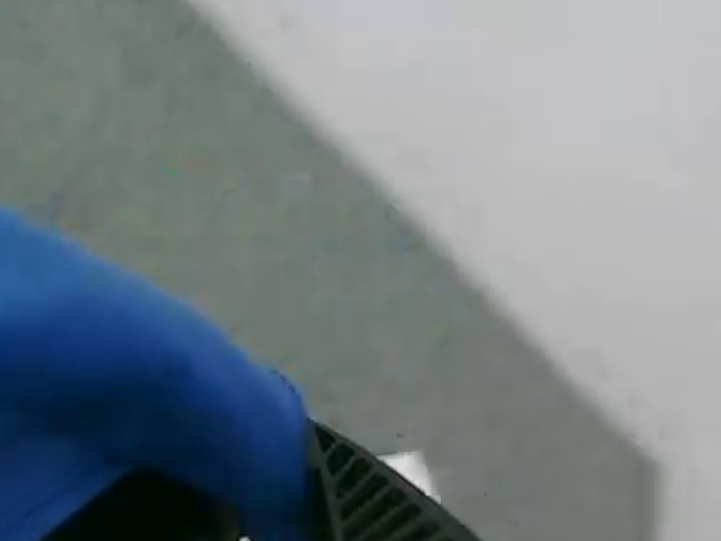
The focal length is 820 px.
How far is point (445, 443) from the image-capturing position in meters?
0.554

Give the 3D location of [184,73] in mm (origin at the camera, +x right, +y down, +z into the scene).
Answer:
(-110, -123, 514)

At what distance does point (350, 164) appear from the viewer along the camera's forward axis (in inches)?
23.44

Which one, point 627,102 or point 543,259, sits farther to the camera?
point 543,259

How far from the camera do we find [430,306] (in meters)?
0.599

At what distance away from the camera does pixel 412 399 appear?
0.548m

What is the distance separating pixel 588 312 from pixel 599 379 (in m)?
0.072

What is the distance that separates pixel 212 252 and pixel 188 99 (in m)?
0.103

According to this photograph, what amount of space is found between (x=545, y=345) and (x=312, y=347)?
0.237 meters

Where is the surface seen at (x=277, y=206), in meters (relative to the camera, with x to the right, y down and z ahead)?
(-0.053, -0.041, 0.526)

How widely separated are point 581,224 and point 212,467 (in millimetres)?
490

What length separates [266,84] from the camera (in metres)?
0.564

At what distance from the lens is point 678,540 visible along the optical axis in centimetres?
63.3

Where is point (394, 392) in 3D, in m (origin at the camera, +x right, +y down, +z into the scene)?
(0.022, 0.080, 0.538)

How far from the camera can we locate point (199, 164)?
49.3cm

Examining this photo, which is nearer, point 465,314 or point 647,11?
point 647,11

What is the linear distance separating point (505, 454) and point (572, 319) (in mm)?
117

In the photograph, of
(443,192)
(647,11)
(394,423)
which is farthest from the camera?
(443,192)

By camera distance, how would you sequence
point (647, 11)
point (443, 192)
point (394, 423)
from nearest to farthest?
point (647, 11), point (394, 423), point (443, 192)

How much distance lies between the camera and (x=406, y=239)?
1.996ft

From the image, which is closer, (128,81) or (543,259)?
(128,81)

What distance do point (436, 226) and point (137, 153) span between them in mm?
242

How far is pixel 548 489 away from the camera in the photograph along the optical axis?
61.7cm
